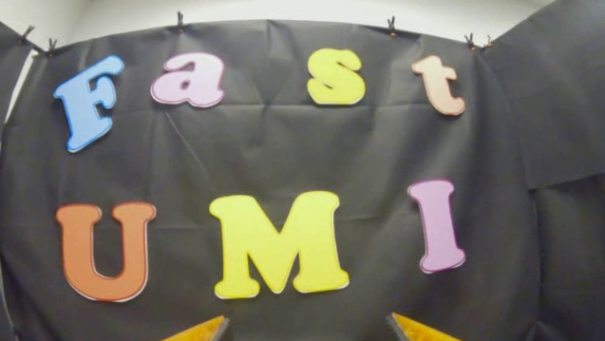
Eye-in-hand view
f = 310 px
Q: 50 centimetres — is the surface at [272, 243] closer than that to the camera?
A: No.
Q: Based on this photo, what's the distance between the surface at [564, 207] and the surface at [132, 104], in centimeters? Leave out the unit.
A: 142.2
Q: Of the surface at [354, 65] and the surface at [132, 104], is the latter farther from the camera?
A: No.
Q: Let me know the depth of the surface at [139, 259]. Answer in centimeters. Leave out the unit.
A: 66.9
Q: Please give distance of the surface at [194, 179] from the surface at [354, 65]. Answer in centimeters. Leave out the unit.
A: 66.8
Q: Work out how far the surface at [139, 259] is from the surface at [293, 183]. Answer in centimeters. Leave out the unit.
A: 47.4
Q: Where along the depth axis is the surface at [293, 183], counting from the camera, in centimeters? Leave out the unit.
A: 81.9
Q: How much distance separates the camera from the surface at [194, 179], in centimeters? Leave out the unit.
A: 77.6
